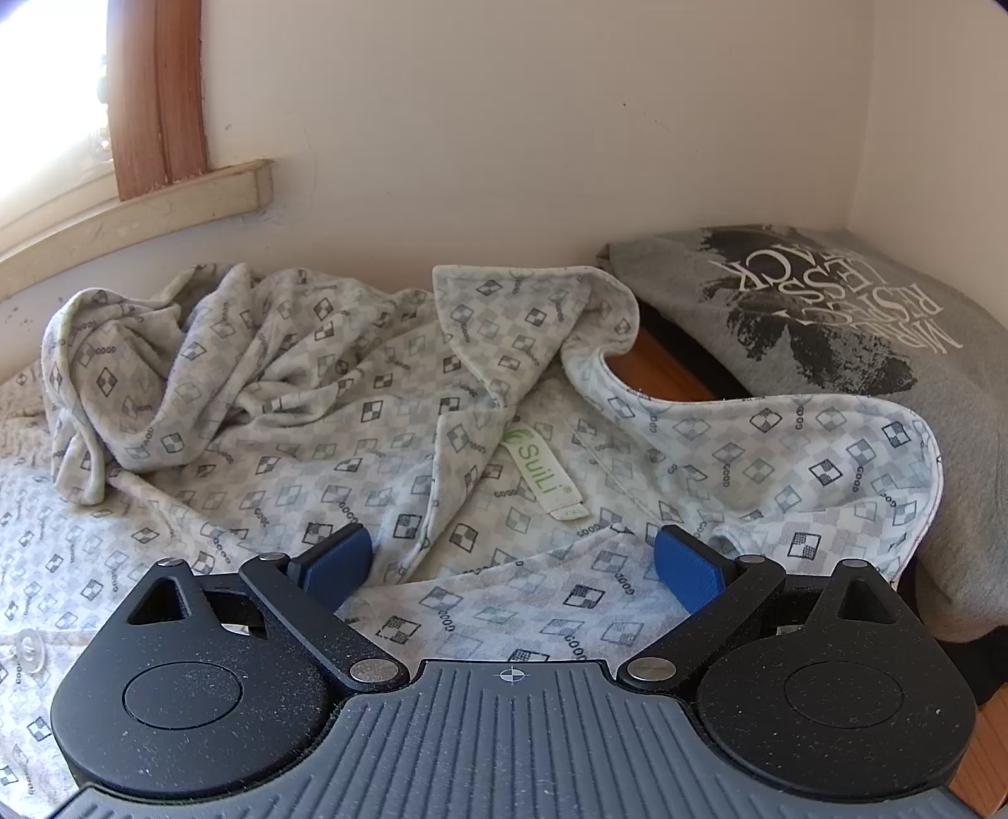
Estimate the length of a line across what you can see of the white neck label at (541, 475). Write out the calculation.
Actual span: about 1.8 cm
Edge pixels: (528, 485), (559, 463)
Span in pixels = sqrt((559 - 528)^2 + (485 - 463)^2) = 38 px
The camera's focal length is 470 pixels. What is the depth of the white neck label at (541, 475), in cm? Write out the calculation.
Distance = focal length * actual span / span in pixels = 470 * 1.8 / 38 = 22.3 cm
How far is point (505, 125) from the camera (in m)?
0.303
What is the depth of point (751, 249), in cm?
33.0
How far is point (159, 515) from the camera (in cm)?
18.6
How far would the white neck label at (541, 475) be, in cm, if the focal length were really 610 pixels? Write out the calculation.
Distance = focal length * actual span / span in pixels = 610 * 1.8 / 38 = 28.9 cm
